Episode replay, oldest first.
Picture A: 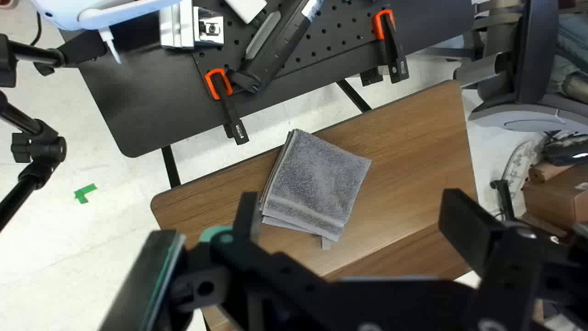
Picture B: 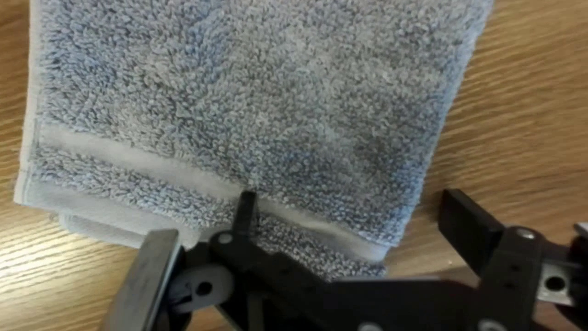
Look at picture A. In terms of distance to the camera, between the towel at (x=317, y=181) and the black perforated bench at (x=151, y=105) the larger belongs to the towel.
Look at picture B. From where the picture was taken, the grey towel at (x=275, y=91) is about 15 cm away.
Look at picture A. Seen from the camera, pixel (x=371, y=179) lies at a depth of 70 cm.
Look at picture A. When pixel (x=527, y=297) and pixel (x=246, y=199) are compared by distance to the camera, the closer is pixel (x=527, y=297).
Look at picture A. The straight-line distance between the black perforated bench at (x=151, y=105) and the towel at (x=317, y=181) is 32 cm.
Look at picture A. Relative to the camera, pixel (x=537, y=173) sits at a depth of 157 cm.
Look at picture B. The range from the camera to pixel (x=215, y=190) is 16 cm.
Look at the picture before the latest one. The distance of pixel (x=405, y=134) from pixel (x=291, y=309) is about 66 cm.
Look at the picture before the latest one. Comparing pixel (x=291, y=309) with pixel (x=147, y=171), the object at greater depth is pixel (x=147, y=171).
